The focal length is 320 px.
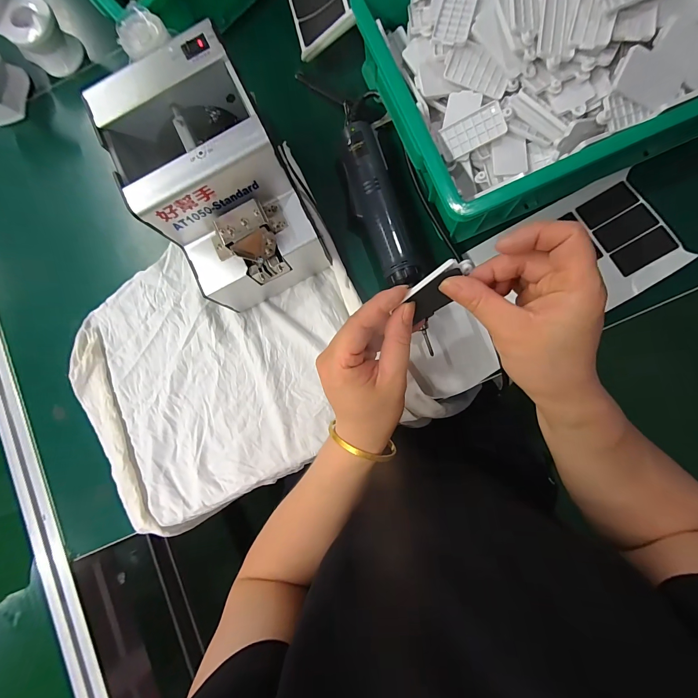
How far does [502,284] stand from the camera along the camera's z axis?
24.1 cm

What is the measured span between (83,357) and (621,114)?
60.4 cm

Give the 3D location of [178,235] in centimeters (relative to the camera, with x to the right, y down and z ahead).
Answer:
(-16.5, -10.9, 30.9)

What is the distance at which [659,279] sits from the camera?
12.79 inches

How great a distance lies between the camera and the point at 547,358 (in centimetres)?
21.1

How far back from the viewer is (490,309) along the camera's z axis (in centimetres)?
22.4

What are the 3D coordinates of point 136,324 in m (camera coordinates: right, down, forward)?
(-0.259, -0.030, 0.391)

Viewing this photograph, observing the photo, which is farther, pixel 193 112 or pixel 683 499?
pixel 193 112

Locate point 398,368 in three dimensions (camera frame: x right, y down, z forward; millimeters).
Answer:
(37, 15, 240)

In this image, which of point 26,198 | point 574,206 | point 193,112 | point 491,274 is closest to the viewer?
point 491,274

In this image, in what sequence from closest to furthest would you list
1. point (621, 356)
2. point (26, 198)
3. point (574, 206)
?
point (574, 206) → point (26, 198) → point (621, 356)

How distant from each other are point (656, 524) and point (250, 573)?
350 millimetres

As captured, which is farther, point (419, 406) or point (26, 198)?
point (26, 198)

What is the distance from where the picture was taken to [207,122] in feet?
0.983

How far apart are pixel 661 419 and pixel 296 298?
116.7 centimetres

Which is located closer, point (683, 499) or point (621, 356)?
point (683, 499)

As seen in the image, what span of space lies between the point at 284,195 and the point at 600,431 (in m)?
0.326

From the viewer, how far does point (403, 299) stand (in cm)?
23.9

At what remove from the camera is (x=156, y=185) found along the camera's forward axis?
0.822ft

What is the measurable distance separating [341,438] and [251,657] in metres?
0.151

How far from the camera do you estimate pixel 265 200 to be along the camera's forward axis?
0.998 feet

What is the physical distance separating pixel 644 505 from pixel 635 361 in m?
0.959

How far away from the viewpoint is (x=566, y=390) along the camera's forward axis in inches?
8.50
